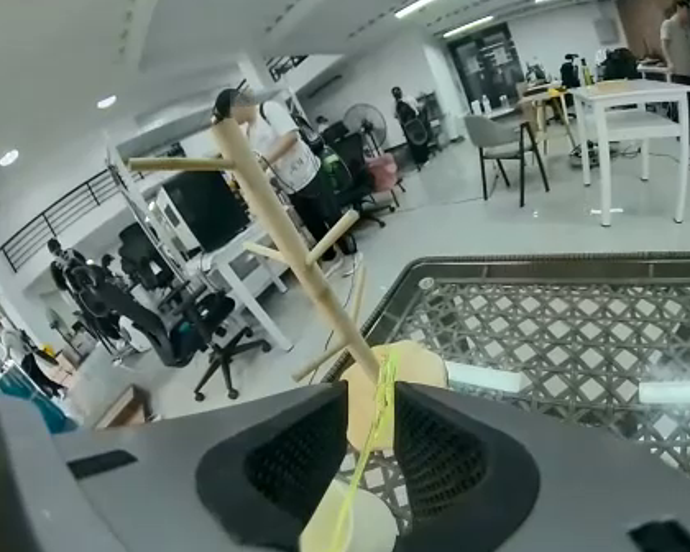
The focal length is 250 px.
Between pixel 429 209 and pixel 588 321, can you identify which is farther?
pixel 429 209

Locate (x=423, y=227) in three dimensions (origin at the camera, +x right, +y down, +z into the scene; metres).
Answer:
(0.688, -0.431, 2.093)

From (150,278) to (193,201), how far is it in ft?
7.195

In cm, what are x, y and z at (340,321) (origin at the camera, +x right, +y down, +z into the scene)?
(-0.4, 4.3, 23.7)

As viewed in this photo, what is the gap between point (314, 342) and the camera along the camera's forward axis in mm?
1529

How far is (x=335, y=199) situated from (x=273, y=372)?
1.341 metres

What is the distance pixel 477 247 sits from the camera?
1489mm

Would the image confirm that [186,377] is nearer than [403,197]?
Yes

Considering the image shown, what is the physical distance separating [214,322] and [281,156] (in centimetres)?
114.3

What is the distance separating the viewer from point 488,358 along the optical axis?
0.288 metres

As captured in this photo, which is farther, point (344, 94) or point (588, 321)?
point (344, 94)

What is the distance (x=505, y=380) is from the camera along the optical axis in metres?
0.253

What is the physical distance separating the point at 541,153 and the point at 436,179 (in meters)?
1.386

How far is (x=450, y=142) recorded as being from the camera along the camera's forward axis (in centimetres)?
447.8

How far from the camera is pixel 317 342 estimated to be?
151.4 cm

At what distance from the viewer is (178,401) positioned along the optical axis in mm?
1687

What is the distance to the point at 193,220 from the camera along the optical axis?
4.126ft

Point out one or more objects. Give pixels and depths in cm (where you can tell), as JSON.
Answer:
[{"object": "star stick", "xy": [372, 409]}, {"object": "cup", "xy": [345, 533]}, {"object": "wooden peg stand", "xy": [280, 237], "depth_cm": 19.0}]
